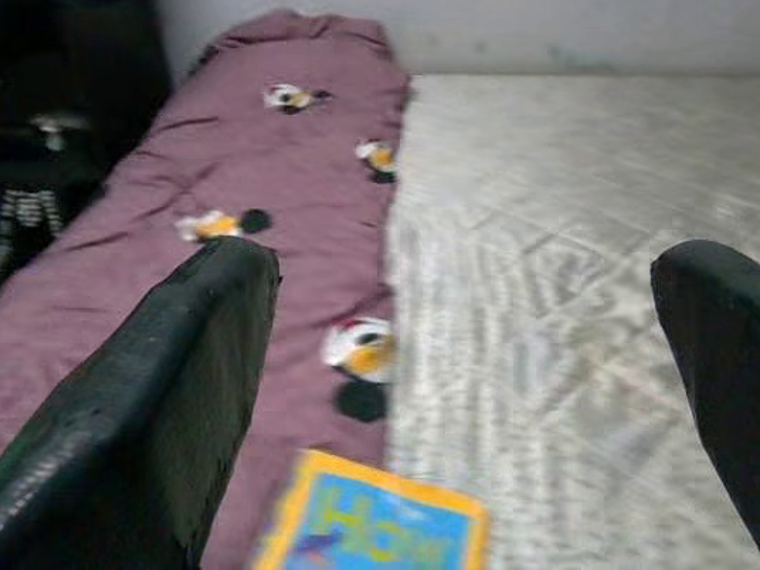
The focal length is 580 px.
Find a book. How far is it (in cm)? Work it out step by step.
Position in the image: (373, 529)
Endpoints: (277, 511), (487, 511)
Size in the image = 487 - 277 = 210 px
Physical size ≈ 16.7 cm
Distance from the camera = focal length × physical size / size in the image = 580 × 16.7 / 210 = 46.1 cm
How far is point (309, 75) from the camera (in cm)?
120.7
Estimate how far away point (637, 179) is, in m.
0.955
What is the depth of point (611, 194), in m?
0.909
